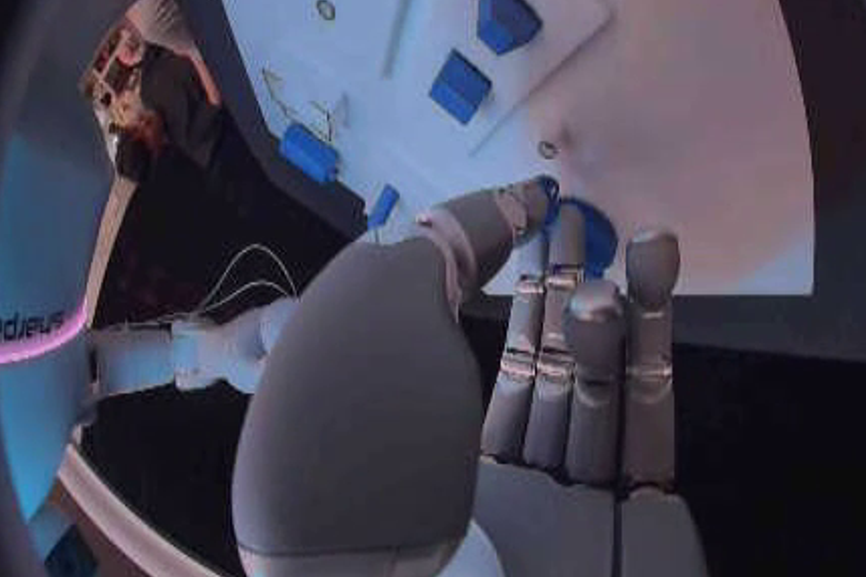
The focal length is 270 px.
Does the blue block at <459, 89> fit in 5 cm of space side to side? True or false?
Answer: True
How far is the blue block at <459, 89> from where the picture was taken, in centimetres? A rough figure will do. Digits only.
Answer: 10
